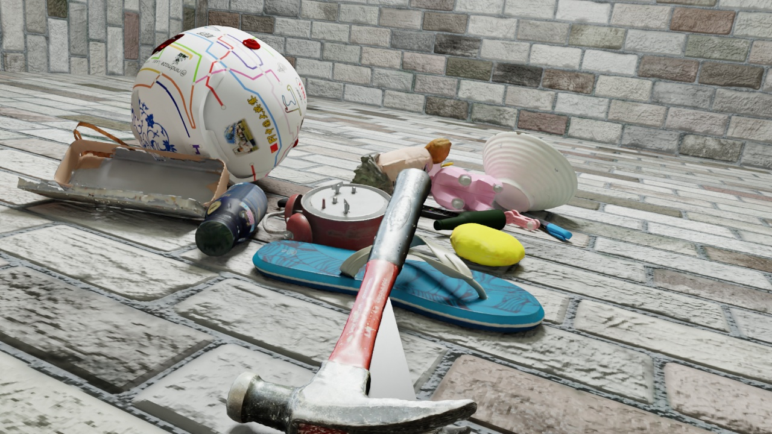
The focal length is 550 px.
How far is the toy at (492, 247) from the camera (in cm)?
68.4
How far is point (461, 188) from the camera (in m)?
0.875
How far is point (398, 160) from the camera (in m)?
0.842
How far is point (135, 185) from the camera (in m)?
0.648
